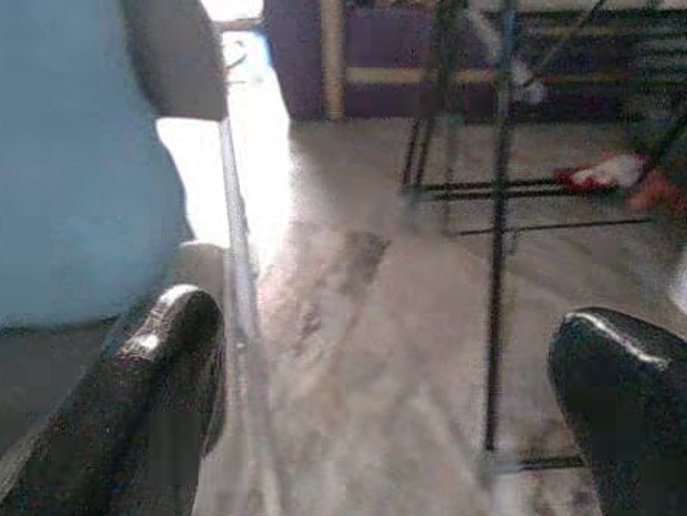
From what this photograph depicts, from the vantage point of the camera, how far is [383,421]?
3.151ft

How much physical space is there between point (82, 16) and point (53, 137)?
10.2cm

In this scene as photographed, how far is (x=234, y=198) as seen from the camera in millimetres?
628

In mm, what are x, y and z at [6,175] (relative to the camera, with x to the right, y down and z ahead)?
(-286, -69, 534)

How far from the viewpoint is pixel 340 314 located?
1158 mm

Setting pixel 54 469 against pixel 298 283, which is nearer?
pixel 54 469

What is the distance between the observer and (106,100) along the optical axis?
21.35 inches

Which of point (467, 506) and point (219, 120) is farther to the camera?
point (467, 506)

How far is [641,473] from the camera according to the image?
0.074m

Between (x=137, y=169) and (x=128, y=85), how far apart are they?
74 millimetres

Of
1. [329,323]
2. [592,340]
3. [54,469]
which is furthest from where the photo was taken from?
[329,323]

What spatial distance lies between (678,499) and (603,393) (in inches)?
0.79

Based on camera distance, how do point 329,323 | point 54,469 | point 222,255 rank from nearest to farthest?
point 54,469, point 222,255, point 329,323

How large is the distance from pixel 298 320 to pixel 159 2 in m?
0.664

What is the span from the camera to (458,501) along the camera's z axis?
0.853m

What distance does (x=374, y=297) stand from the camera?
1193mm

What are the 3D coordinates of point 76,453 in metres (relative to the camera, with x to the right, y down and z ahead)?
(-0.026, 0.019, 0.059)

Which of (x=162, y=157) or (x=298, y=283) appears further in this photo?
(x=298, y=283)

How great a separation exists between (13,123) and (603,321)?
1.801 feet

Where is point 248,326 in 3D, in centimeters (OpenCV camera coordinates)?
(-9.7, 7.1, 63.8)

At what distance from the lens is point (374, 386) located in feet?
3.339

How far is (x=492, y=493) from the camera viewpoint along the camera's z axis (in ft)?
2.825

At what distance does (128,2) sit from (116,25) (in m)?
0.042
